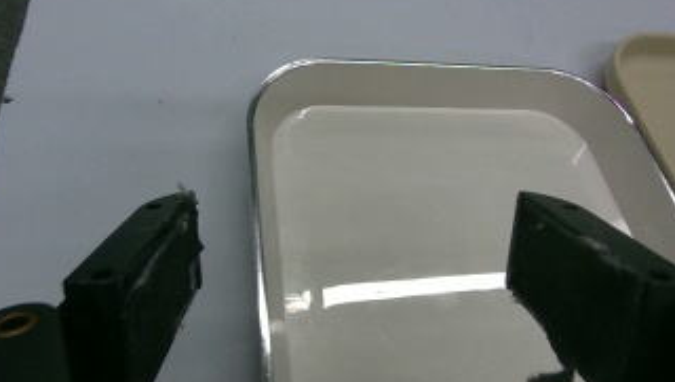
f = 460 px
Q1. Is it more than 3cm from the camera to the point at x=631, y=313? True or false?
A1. True.

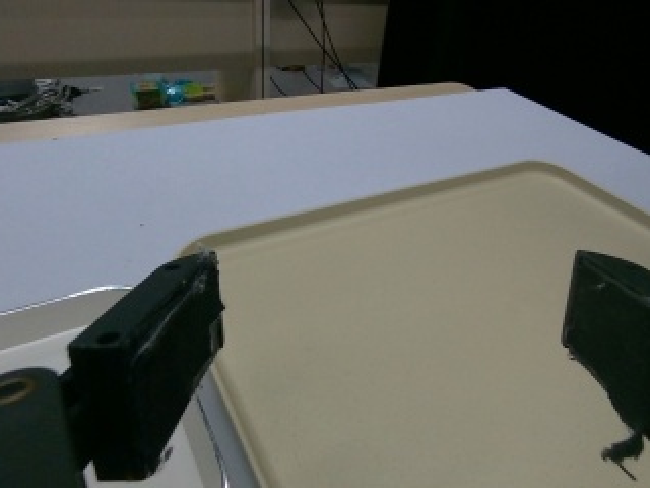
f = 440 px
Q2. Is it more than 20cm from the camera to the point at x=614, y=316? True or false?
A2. False.

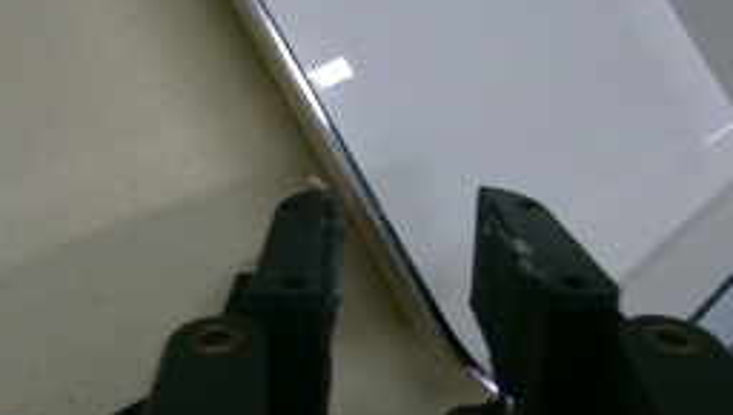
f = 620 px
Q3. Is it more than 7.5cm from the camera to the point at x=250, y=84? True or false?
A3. True.

